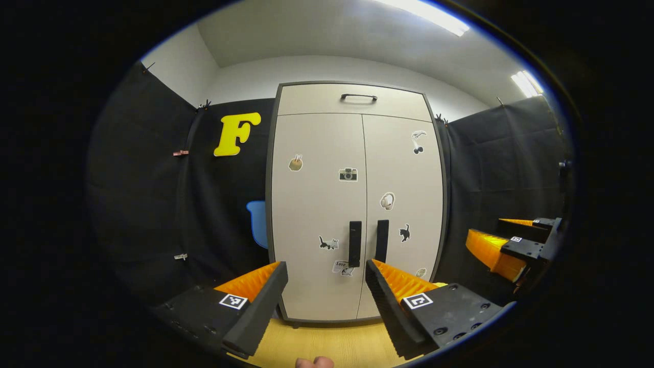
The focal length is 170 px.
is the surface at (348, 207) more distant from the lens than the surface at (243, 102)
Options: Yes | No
No
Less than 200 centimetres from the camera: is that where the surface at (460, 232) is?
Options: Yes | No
Yes
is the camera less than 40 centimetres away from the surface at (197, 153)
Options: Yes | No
No
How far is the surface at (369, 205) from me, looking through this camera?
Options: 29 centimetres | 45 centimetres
45 centimetres
